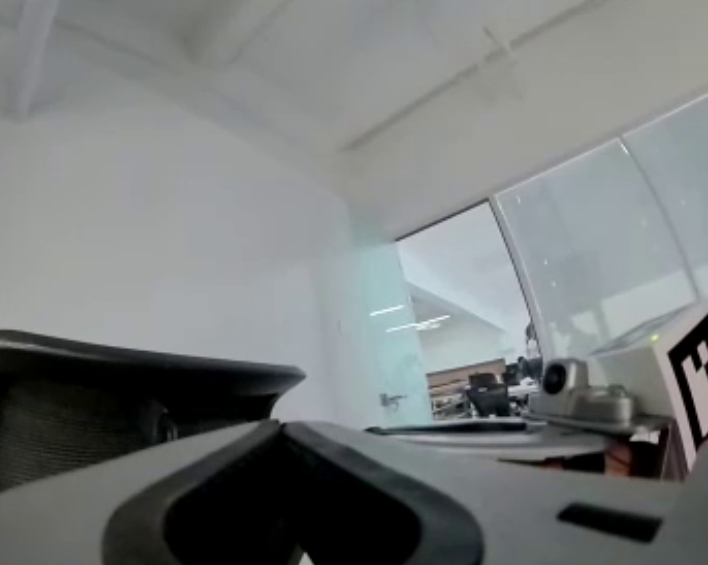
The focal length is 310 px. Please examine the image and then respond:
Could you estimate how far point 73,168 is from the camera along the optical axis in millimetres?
903

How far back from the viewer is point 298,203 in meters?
2.098

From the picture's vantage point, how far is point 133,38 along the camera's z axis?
126.2cm

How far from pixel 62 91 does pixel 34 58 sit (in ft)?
1.215

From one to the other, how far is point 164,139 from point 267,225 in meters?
0.763

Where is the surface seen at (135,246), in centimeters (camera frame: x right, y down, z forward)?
(-90.3, -15.3, 108.5)

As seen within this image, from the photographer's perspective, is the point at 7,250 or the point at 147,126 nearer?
the point at 7,250

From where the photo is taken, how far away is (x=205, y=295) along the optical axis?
131.2 cm

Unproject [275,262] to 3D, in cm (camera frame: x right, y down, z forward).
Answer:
(-44.7, -11.4, 174.3)

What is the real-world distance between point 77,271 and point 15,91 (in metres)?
0.786

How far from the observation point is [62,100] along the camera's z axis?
0.882 m

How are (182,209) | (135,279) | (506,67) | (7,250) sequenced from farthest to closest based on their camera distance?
(506,67), (182,209), (135,279), (7,250)

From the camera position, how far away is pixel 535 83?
2.262m

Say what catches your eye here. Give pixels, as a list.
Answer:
- backrest (67, 421)

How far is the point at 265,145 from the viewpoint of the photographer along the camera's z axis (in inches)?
78.83

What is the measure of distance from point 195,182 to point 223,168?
0.256 meters

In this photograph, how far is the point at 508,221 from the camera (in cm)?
252.0

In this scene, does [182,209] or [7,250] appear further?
[182,209]
